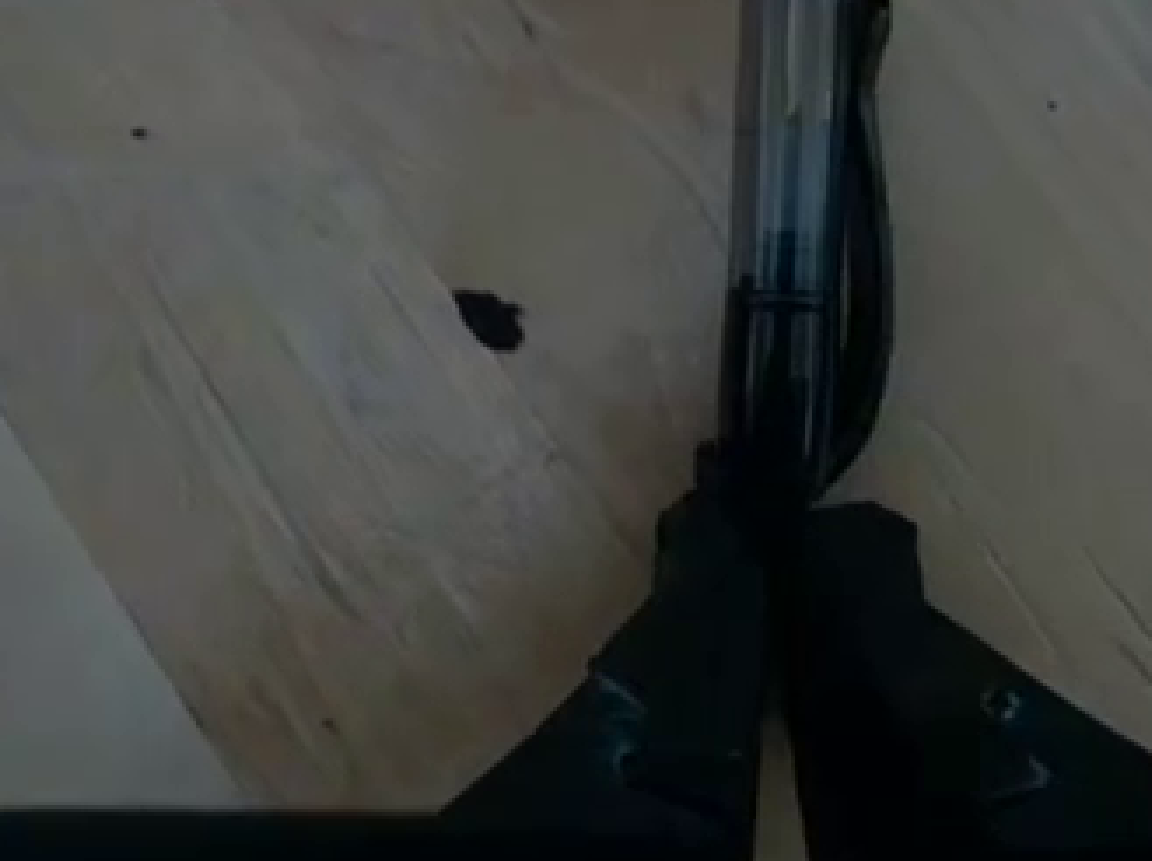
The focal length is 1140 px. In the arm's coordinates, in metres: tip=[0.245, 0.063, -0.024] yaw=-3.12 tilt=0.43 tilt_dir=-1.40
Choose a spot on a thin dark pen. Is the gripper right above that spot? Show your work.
Thin dark pen: pixel (793, 113)
Where the gripper would land: (762, 553)
Error right in the image ≈ 0.003 m
Error up in the image ≈ 0.038 m
Image right, in the arm's axes = (cos(yaw), sin(yaw)) = (cos(-3.12), sin(-3.12)) = (-1.000, -0.022)
Image up, in the arm's axes = (-sin(yaw), cos(yaw)) = (0.022, -1.000)
Move = error right × image right + error up × image up = 0.003 × (-1.000, -0.022) + 0.038 × (0.022, -1.000) = (-0.002, -0.038) m
Goal = tip + move = (0.245, 0.063) + (-0.002, -0.038) = (0.243, 0.025) m
Distance to move = √((-0.002)² + (-0.038)²) = 0.038 m
Lined up (within 0.02 m)? 0.038 ≥ 0.02, so no
